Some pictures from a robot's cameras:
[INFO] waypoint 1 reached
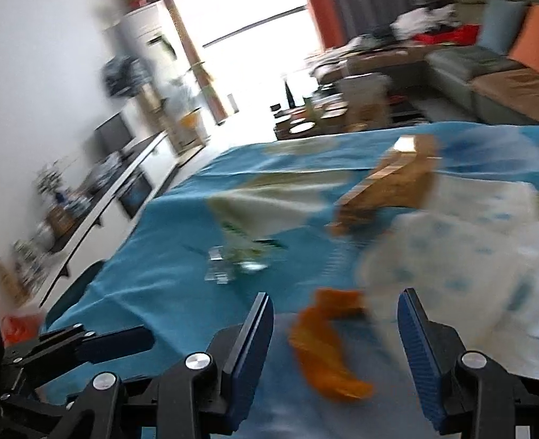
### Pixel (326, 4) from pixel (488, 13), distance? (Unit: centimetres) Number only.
188.3

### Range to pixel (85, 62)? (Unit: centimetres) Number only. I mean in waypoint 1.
236.2

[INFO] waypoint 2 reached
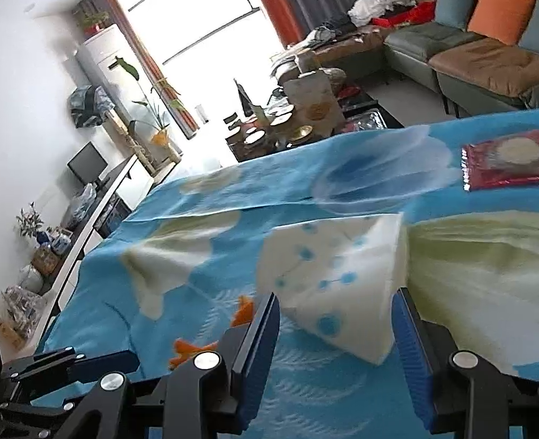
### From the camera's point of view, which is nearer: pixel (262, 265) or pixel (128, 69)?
pixel (262, 265)

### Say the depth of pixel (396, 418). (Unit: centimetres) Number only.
11.7

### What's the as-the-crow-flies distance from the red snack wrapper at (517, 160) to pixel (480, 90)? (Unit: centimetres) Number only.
106.1

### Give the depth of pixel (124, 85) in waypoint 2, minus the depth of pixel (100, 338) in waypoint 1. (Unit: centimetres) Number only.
273.2

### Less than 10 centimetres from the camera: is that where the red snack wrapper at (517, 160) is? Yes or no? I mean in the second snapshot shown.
No

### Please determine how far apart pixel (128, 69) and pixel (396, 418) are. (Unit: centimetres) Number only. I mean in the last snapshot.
349.1

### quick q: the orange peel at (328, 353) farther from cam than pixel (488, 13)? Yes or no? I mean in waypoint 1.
No

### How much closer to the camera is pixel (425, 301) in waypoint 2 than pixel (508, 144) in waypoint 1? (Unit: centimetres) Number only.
10.0

